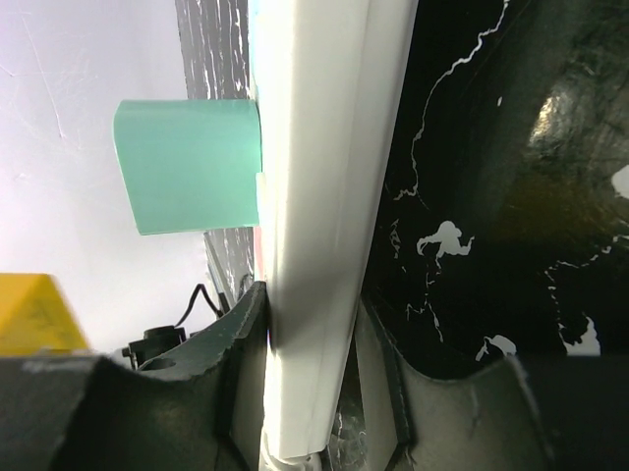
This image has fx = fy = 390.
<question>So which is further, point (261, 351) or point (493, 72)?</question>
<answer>Point (261, 351)</answer>
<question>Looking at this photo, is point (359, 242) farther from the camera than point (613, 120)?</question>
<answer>Yes</answer>
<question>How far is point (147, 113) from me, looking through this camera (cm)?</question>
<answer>11.8 cm</answer>
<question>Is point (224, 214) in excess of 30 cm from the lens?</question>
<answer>No</answer>
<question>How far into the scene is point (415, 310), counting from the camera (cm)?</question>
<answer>12.5 cm</answer>
